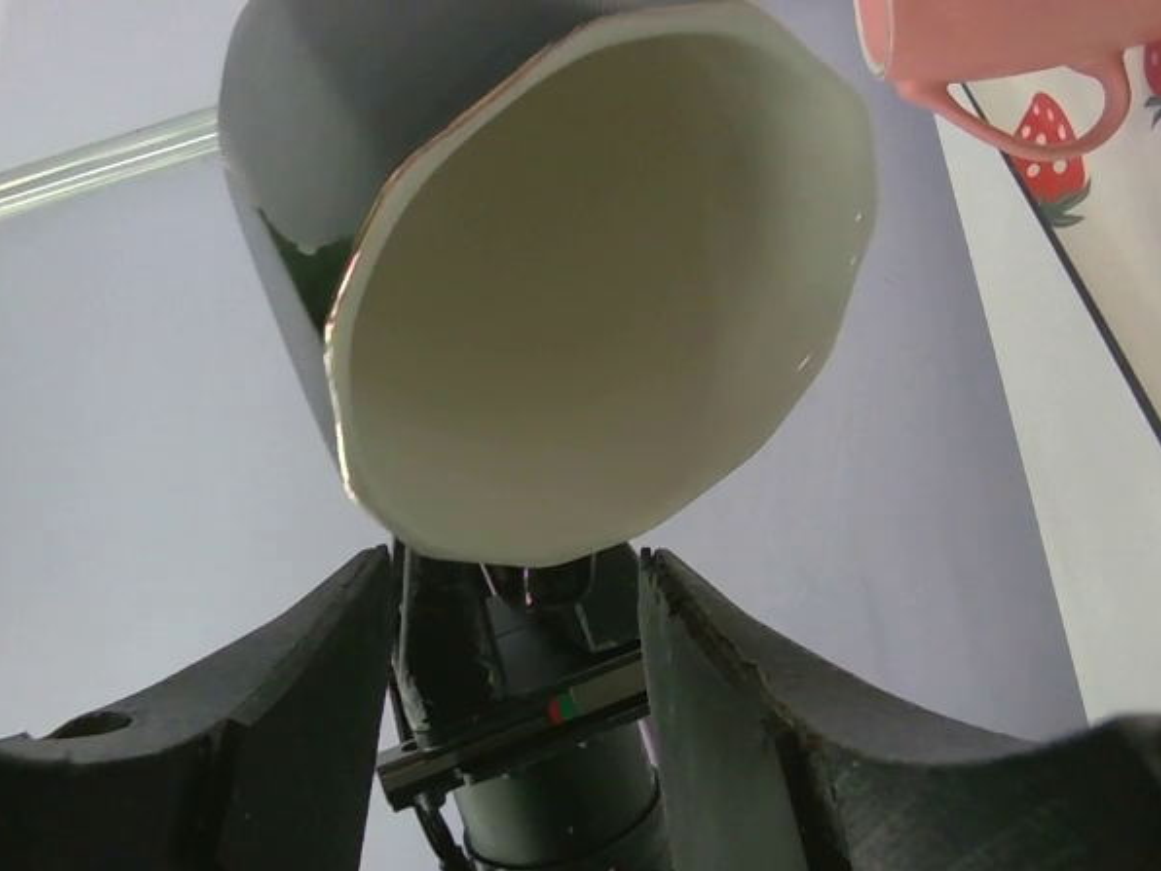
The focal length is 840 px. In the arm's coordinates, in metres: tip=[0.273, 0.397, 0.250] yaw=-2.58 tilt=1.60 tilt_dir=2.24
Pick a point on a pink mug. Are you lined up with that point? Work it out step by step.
Pink mug: pixel (936, 43)
Spot straight below the gripper: right of the image
Offset right in the image ≈ 0.084 m (measured parallel to the ground, though from here the point appears left of the landing spot)
Offset up in the image ≈ -0.236 m
Image right, in the arm's axes = (cos(yaw), sin(yaw)) = (cos(-2.58), sin(-2.58)) = (-0.846, -0.533)
Image up, in the arm's axes = (-sin(yaw), cos(yaw)) = (0.533, -0.846)
Move = offset right × image right + offset up × image up = 0.084 × (-0.846, -0.533) + (-0.236) × (0.533, -0.846) = (-0.197, 0.155) m
New position = tip + move = (0.273, 0.397) + (-0.197, 0.155) = (0.076, 0.552) m
Distance to move = √((-0.197)² + 0.155²) = 0.251 m
Lined up (within 0.02 m)? 0.251 ≥ 0.02, so no
